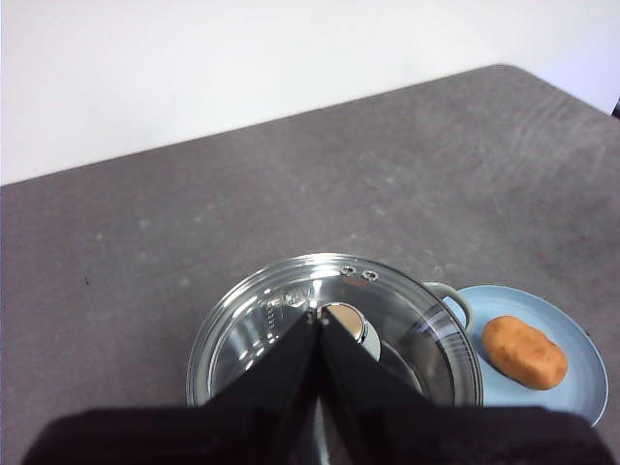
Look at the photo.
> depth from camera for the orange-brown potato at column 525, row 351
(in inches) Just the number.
18.5
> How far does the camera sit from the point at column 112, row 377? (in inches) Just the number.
19.7
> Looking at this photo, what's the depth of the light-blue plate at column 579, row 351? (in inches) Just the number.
20.4
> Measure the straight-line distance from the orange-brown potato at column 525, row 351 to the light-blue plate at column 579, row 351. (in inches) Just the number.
4.0
